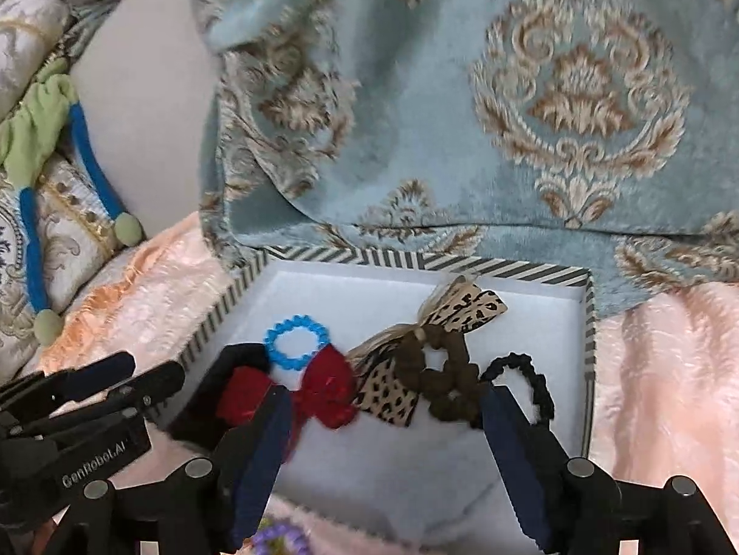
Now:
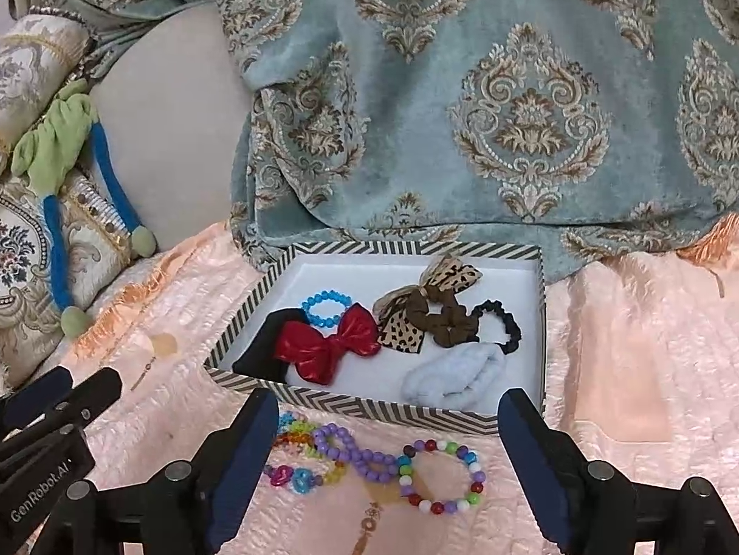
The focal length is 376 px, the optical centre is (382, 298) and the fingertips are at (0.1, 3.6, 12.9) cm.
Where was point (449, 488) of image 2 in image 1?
out of view
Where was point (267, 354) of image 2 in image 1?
[210, 410]
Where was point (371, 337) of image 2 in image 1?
[344, 397]
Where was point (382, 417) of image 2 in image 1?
[348, 521]
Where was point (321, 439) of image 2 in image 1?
[270, 537]
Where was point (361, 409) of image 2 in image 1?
[322, 506]
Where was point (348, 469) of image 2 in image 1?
out of view
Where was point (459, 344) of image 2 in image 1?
[464, 418]
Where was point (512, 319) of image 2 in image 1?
[543, 384]
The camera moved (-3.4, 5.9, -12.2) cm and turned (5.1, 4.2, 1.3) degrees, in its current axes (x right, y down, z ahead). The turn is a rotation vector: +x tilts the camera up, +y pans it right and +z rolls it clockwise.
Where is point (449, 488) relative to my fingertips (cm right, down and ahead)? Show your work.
Match in image 1: out of view, so can't triangulate
Depth ≈ 25.5 cm
Right of the camera ≈ 5.0 cm
Down from the camera ≈ 14.4 cm
Offset = (right, down, depth) - fingertips = (5.0, 14.4, 25.5) - (0.1, 3.6, 12.9) = (4.9, 10.8, 12.6) cm
Is that point where the fingertips would close? no
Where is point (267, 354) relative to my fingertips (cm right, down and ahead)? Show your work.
Match in image 1: (210, 410)
Lens distortion: too large to triangulate
Depth ≈ 36.0 cm
Right of the camera ≈ -11.5 cm
Down from the camera ≈ 5.6 cm
Offset = (right, down, depth) - fingertips = (-11.5, 5.6, 36.0) - (0.1, 3.6, 12.9) = (-11.6, 2.0, 23.1) cm
Is that point where the fingertips would close? no
